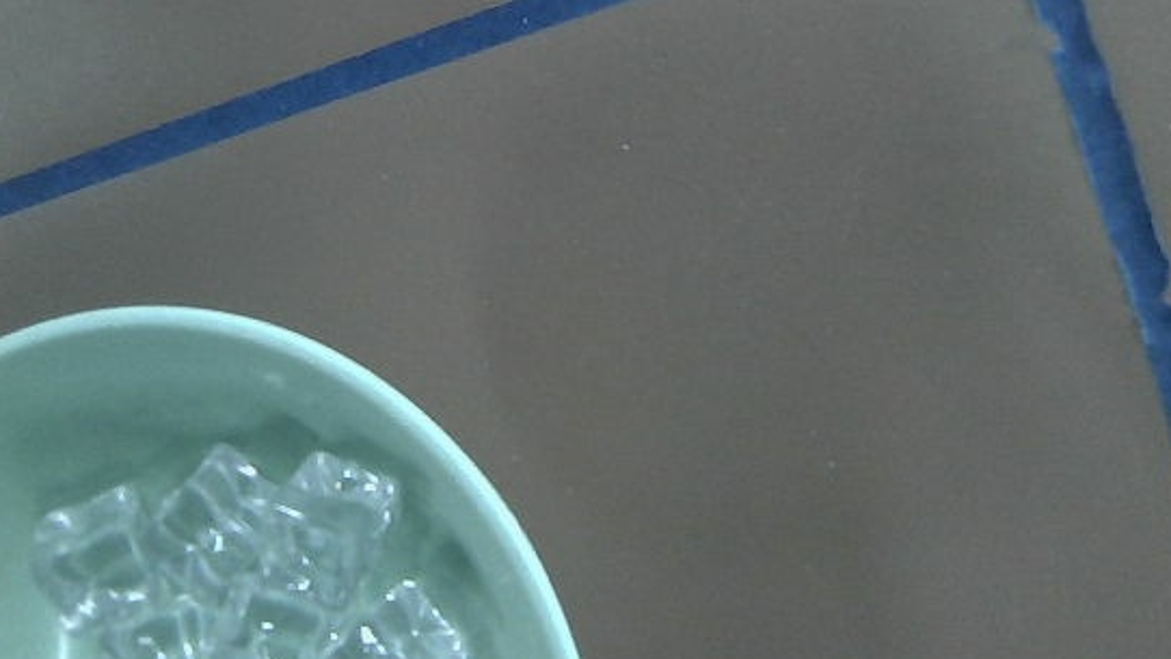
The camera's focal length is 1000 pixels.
1. In this picture, how far from the camera is the ice seen at (93,573)?
About 19.6 centimetres
2. Can the hand, opened 5 centimetres, get around the ice seen at (93,573)? Answer yes or no.
Yes
